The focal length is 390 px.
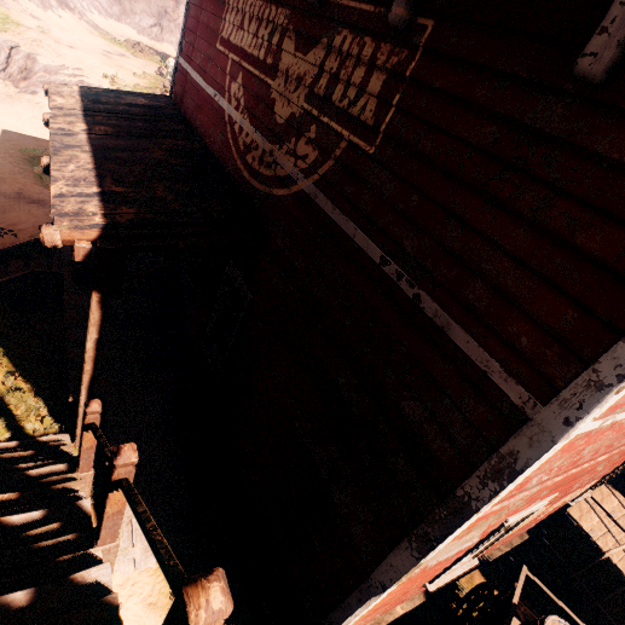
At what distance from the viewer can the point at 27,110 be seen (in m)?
15.7

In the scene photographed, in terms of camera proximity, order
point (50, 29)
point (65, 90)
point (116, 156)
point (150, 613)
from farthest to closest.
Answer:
point (50, 29) > point (65, 90) > point (116, 156) > point (150, 613)

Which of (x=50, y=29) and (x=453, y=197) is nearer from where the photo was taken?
(x=453, y=197)

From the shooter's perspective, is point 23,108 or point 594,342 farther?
point 23,108

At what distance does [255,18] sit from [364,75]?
9.88 ft

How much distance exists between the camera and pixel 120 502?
9.18 ft

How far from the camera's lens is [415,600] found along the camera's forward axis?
5100 mm

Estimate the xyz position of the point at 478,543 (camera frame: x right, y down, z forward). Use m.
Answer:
(1.80, 2.51, 4.09)

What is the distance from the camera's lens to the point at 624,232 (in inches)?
76.1

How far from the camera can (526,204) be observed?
233cm

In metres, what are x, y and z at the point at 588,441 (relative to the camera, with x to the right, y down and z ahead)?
(2.03, 0.95, 2.79)

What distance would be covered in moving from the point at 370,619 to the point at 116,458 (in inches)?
153

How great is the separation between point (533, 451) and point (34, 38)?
26.7 meters

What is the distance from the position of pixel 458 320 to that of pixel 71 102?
26.8 ft

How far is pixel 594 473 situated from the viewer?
5.00 meters

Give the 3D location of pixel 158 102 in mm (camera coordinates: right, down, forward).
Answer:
(-3259, -4471, 8451)

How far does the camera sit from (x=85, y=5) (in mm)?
30422

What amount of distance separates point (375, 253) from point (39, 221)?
1071 centimetres

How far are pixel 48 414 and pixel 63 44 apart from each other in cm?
2197

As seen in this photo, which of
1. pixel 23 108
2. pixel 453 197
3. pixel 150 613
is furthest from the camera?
pixel 23 108

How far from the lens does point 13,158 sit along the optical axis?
12.6 meters

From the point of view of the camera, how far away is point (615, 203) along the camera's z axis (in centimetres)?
196
